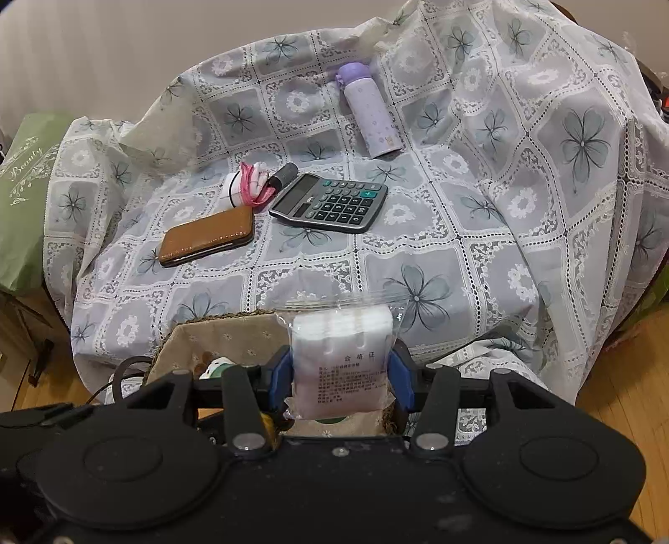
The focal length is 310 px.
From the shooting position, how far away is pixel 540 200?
0.991 ft

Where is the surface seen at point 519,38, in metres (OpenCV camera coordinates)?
(0.261, -0.351, 0.304)

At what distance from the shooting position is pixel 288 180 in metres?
0.517

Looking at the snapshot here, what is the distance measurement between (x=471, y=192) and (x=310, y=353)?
385 mm

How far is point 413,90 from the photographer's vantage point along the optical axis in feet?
1.614

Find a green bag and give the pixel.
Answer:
(24, 188)

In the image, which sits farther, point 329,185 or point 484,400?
point 329,185

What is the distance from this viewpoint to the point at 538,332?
0.989 feet

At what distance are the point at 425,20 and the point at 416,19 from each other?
0.016 m

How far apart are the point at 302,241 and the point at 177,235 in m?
0.206

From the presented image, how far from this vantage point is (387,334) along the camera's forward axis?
0.133 meters

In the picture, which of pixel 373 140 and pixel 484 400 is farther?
pixel 373 140

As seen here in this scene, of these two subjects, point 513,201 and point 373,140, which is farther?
point 373,140

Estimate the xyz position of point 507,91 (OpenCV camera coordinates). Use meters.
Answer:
(0.222, -0.248, 0.324)

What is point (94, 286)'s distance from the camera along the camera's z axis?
1.352 feet

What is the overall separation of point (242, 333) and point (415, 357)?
7.28 inches

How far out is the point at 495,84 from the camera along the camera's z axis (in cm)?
35.3

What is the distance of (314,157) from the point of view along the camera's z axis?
0.597 meters
